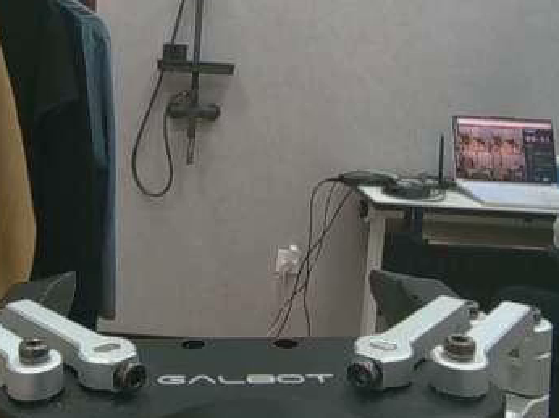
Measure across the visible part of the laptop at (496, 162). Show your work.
Physical size ≈ 33.2 cm
Edges: (455, 160), (554, 165)
Apparent size = √((554 − 455)² + (165 − 160)²) = 99 px
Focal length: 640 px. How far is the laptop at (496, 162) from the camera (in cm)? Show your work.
Distance = focal length × physical size / apparent size = 640 × 33.2 / 99 = 214.6 cm
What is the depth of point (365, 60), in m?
2.314
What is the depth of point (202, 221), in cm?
240.0
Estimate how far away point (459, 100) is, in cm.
231.5
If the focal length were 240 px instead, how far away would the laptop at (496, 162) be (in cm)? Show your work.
Distance = focal length × physical size / apparent size = 240 × 33.2 / 99 = 80.5 cm
